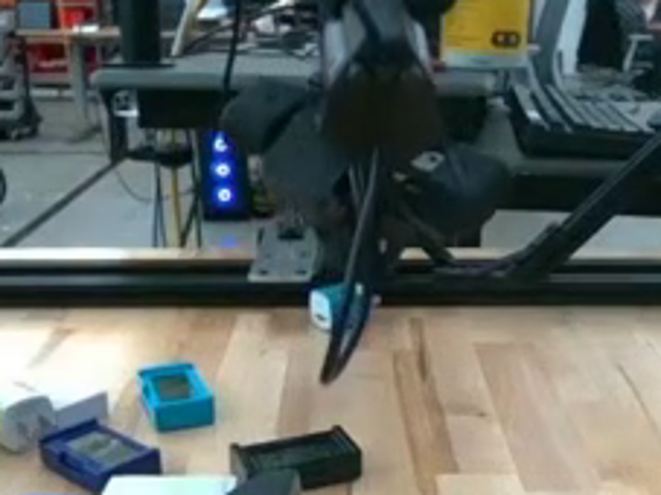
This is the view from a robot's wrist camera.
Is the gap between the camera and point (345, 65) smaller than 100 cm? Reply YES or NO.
YES.
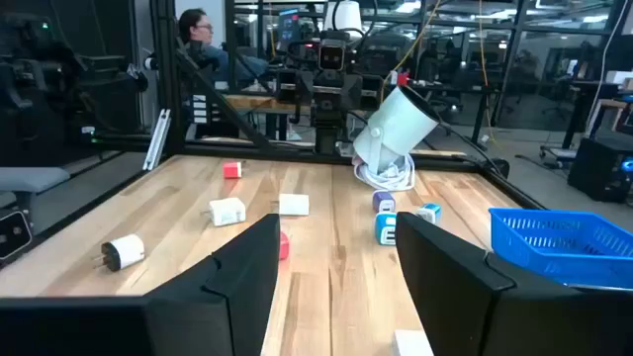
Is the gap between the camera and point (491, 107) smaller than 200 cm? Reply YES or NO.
NO.
